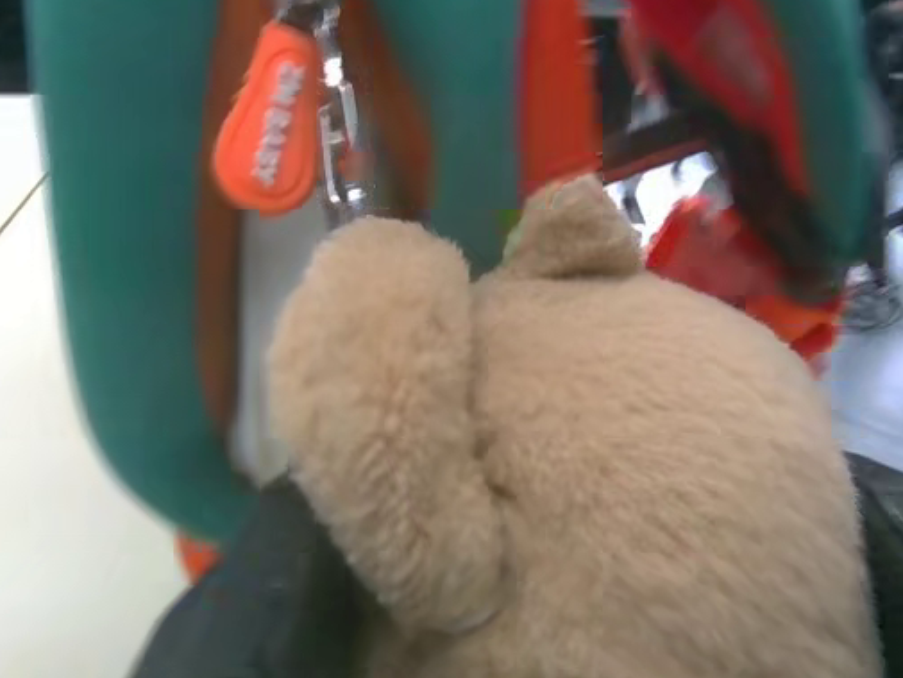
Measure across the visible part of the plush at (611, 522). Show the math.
Actual size ≈ 5.1 cm
Endpoints: (355, 573), (849, 476)
Apparent size = √((849 - 355)² + (573 - 476)²) = 503 px
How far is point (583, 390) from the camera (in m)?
0.073
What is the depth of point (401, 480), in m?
0.063
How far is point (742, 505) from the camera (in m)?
0.064
